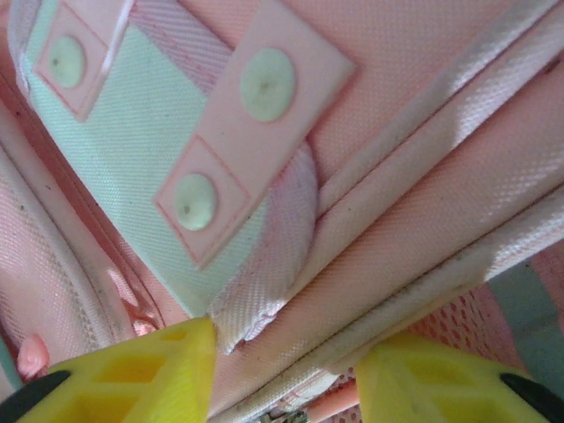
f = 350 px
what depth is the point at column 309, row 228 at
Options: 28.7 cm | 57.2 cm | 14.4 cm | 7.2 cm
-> 7.2 cm
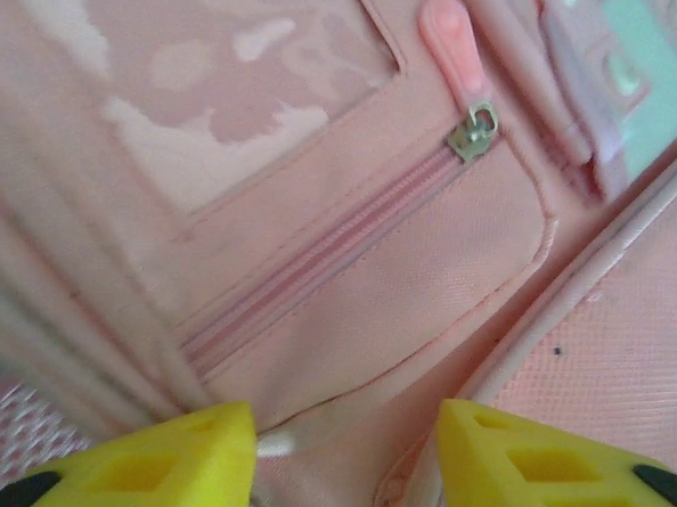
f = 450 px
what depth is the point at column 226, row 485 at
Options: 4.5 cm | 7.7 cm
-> 7.7 cm
